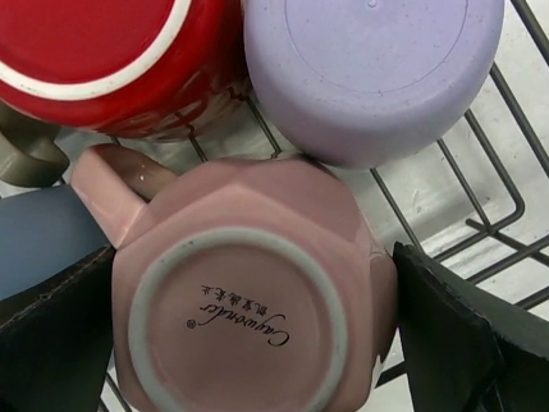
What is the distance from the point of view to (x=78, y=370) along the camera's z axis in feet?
0.395

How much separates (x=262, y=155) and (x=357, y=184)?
4.6cm

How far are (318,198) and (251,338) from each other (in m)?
0.034

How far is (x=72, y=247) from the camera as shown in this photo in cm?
15.3

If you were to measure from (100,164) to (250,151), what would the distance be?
94mm

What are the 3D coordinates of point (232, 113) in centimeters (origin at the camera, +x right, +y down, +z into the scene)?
(-1.9, -4.1, 22.0)

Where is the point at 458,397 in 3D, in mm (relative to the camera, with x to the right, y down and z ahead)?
(33, 34, 88)

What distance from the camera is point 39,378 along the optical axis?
102 mm

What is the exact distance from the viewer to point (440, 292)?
10.6 cm

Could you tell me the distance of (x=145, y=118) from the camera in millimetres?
143

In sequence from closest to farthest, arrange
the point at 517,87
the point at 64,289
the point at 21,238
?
the point at 64,289 → the point at 21,238 → the point at 517,87

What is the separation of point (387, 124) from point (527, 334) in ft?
0.159

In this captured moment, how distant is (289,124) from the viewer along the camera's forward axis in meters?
0.117

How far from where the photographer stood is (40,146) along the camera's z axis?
0.637 feet

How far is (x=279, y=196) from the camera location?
10.7cm

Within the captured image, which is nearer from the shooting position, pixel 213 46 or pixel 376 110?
pixel 376 110

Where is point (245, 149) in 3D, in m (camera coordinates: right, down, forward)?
(-0.014, -0.027, 0.235)

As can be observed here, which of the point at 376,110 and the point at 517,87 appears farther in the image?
the point at 517,87

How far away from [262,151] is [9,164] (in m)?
0.106

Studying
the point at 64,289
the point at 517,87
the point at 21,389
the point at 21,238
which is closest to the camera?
the point at 21,389

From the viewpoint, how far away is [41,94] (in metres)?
0.132

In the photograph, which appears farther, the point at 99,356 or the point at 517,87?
the point at 517,87

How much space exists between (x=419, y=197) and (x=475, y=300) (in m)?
0.137
